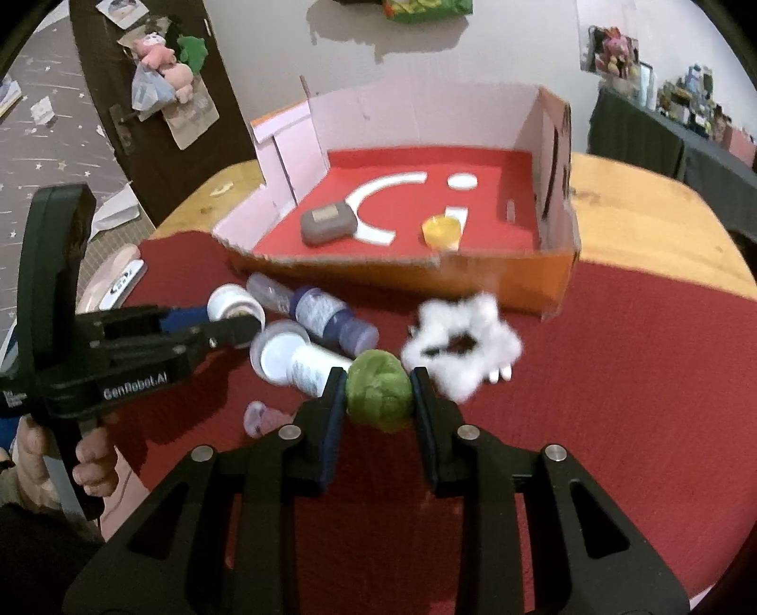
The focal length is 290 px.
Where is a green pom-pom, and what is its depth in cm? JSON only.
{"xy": [379, 396], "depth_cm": 10.0}
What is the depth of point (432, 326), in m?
0.166
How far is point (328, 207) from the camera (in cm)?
25.4
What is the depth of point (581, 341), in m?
0.147
